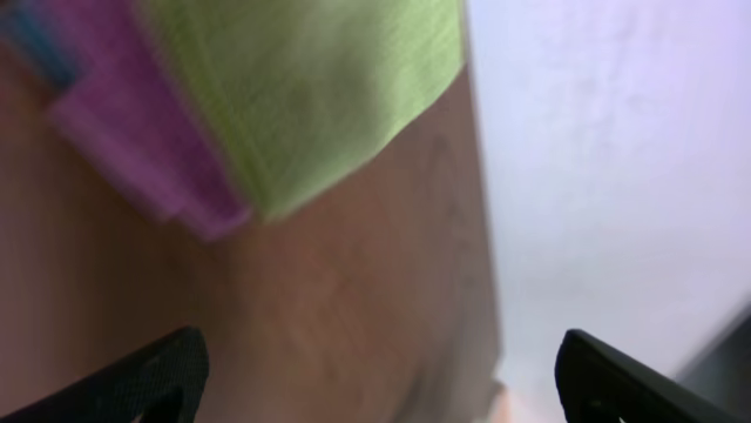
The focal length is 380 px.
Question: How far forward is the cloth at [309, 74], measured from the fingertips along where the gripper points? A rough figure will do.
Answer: 10cm more.

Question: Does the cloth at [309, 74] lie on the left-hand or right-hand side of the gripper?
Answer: The cloth at [309, 74]? left.

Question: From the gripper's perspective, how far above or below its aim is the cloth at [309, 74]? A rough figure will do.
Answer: Moving 5cm up aligns it.

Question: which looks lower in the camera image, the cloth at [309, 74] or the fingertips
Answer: The fingertips are lower in the camera image.

